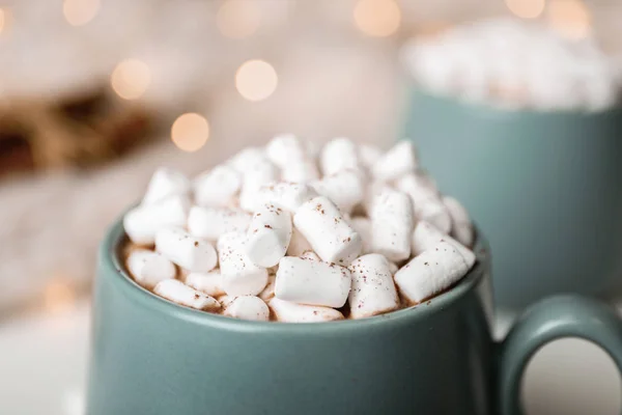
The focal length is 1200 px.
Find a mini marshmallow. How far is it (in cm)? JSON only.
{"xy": [312, 282], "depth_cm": 24.3}
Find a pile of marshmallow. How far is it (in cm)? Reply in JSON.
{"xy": [301, 234], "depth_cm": 26.3}
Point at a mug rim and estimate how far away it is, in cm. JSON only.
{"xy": [238, 325], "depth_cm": 23.7}
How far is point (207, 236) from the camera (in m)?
0.26
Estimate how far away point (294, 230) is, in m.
0.26
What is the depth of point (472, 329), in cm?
25.6
